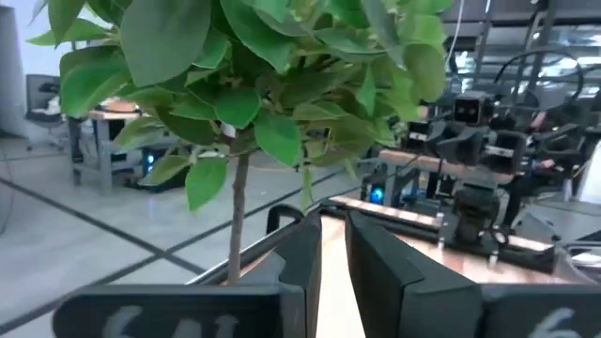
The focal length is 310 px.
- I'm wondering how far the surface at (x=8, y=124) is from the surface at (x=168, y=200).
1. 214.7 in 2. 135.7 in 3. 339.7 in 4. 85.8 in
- 2
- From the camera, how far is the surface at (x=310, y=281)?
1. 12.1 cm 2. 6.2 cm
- 2
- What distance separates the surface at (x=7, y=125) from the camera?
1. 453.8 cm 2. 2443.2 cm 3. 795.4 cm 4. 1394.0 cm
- 1
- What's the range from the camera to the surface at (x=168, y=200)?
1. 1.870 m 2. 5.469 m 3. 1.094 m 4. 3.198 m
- 4
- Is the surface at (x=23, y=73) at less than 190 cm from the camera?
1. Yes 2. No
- 2
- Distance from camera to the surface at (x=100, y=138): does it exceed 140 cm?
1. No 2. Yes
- 2
